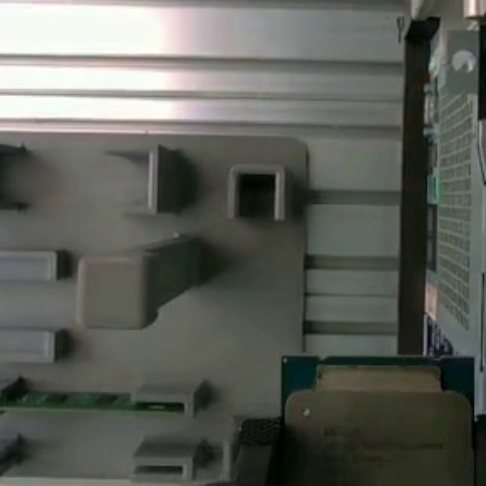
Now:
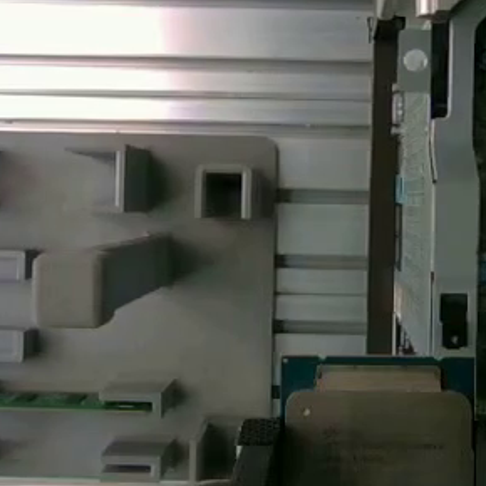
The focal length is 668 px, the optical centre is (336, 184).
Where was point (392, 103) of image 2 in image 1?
[424, 103]
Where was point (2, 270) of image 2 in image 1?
[32, 271]
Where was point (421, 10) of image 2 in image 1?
[469, 12]
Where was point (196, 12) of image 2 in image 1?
[223, 13]
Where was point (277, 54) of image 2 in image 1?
[306, 55]
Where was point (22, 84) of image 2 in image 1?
[51, 85]
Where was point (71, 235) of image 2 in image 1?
[101, 236]
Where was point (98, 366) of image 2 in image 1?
[128, 367]
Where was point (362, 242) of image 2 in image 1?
[392, 243]
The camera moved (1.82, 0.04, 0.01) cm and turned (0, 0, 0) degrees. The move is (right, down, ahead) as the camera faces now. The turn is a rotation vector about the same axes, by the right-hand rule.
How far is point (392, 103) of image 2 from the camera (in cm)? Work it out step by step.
Same point in image 1: (424, 103)
Lens distortion: small
With the camera's turn undone = (424, 103) rotated by (0, 0, 0) degrees = (424, 103)
Disparity in x = 424 - 392 = 32 px
Pixels from centre = 424 - 336 = 88 px
Depth = (focal length * move right - pixels from centre * move ahead) / disparity = (668 * 1.82 - 88 * 0.01) / 32 = (1215.76 - 0.88) / 32 = 1214.88 / 32 = 38.0 cm
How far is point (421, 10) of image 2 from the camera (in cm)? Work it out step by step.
Same point in image 1: (469, 12)
Lens distortion: small
With the camera's turn undone = (469, 12) rotated by (0, 0, 0) degrees = (469, 12)
Disparity in x = 469 - 421 = 48 px
Pixels from centre = 469 - 336 = 133 px
Depth = (focal length * move right - pixels from centre * move ahead) / disparity = (668 * 1.82 - 133 * 0.01) / 48 = (1215.76 - 1.33) / 48 = 1214.43 / 48 = 25.3 cm
